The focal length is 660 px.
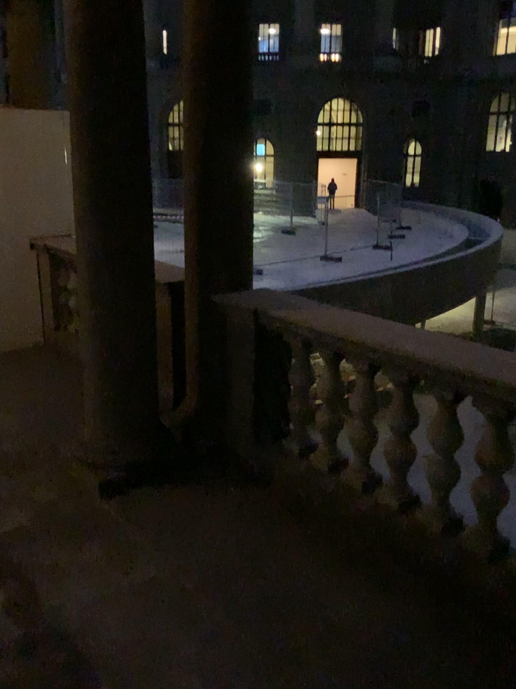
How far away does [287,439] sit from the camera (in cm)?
354

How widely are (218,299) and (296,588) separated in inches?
65.1

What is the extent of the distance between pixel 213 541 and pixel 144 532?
0.34m

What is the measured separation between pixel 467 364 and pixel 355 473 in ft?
3.00

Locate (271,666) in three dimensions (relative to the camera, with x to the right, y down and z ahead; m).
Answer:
(0.05, 1.14, 2.38)

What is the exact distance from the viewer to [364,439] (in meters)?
3.10

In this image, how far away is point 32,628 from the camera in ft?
8.31

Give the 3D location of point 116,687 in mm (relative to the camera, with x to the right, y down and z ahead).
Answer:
(-482, 1169, 2273)

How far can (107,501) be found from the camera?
136 inches

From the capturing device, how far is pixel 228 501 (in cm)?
346

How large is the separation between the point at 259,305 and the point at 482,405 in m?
1.32

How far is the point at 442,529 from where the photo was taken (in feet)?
9.30

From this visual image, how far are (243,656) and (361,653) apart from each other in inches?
16.9

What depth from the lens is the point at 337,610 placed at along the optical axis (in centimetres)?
267

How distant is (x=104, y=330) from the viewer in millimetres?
3421

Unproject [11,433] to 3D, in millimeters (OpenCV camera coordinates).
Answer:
(-1577, 566, 4197)

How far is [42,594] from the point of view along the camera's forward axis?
107 inches
